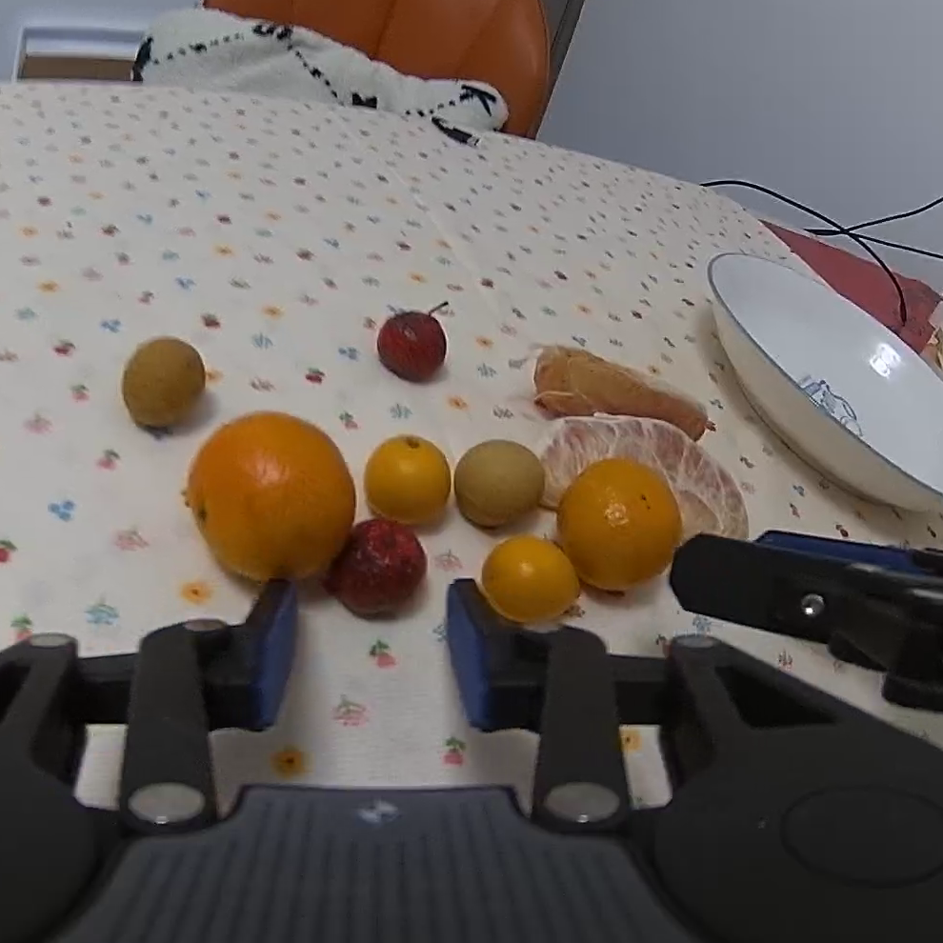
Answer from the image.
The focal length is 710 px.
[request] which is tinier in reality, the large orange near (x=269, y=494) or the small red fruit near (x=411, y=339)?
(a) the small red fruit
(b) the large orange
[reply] a
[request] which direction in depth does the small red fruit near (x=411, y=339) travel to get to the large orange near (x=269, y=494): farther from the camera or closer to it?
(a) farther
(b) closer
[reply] b
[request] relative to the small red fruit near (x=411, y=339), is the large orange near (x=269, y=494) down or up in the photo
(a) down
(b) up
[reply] a
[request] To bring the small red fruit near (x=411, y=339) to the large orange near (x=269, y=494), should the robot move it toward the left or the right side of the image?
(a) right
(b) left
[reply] b
